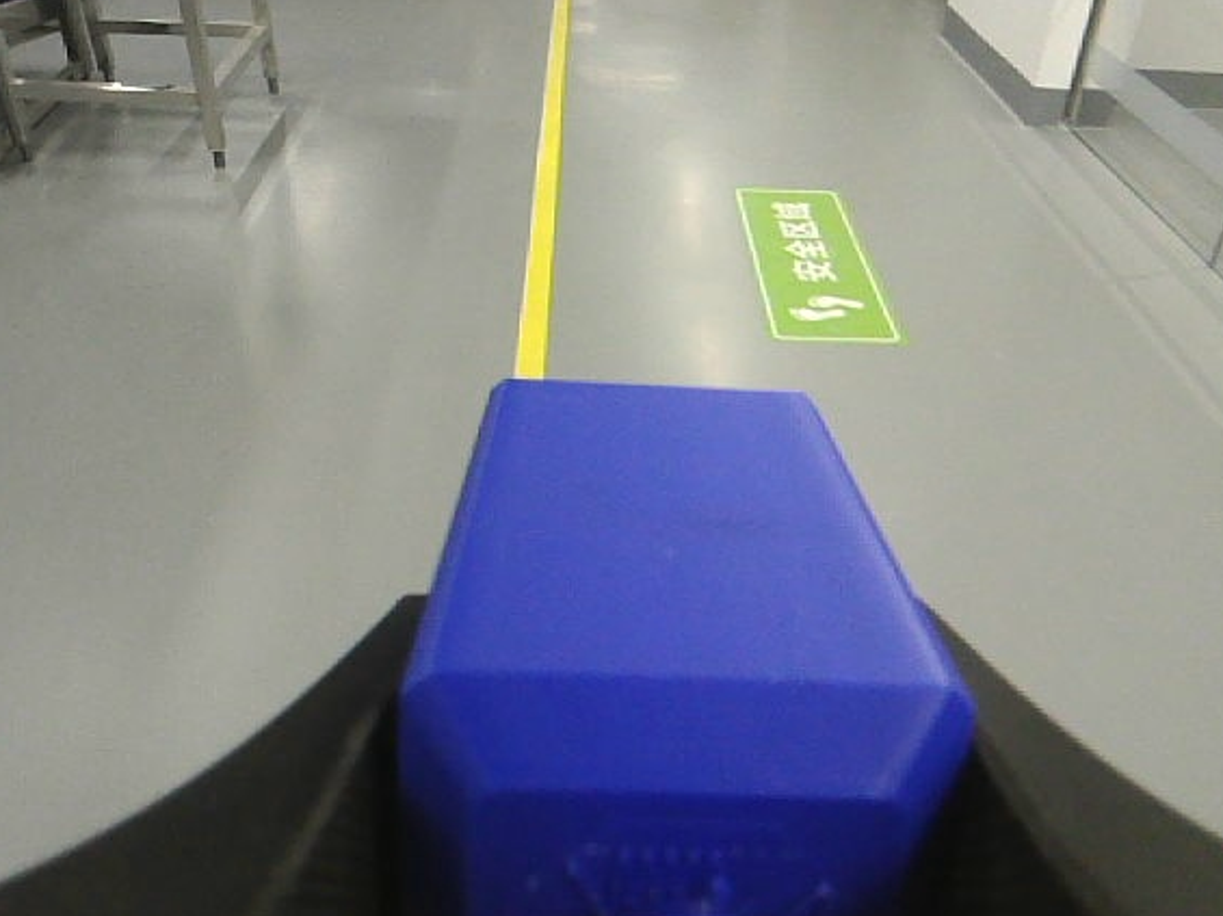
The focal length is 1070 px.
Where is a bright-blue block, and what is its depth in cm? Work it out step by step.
Location: (689, 702)
Edge pixels: (408, 671), (953, 671)
Size in the image = 953 − 408 = 545 px
Actual size ≈ 4.6 cm
Depth = focal length × actual size / size in the image = 1070 × 4.6 / 545 = 9.0 cm
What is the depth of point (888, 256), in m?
2.517
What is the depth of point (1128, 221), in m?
2.772
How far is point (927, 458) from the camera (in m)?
1.869
